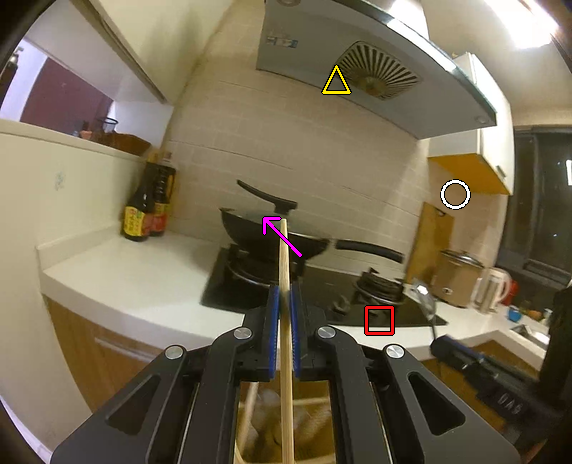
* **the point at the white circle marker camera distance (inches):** 42.2
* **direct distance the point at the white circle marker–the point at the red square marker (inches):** 44.7
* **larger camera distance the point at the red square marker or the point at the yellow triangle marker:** point at the yellow triangle marker
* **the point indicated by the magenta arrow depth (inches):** 20.5
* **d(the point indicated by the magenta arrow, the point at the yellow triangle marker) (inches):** 28.7
